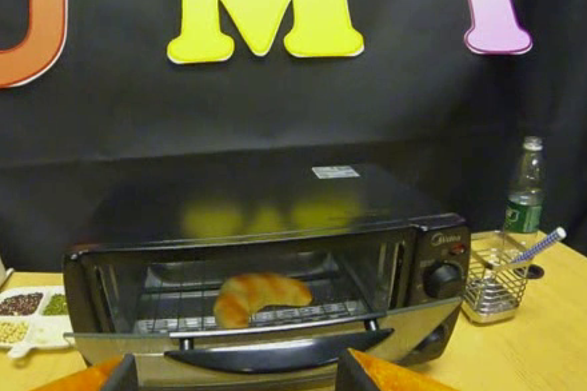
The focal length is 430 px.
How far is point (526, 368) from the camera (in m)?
0.312
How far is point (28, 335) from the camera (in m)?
0.405
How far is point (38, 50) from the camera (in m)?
0.598
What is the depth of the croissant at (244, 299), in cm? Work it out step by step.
Actual span ≈ 8.0 cm
Edge pixels: (215, 310), (297, 280)
Apparent span = √((297 - 215)² + (310 - 280)²) = 87 px
Depth = focal length · actual span / apparent span = 430 · 8.0 / 87 = 39.5 cm
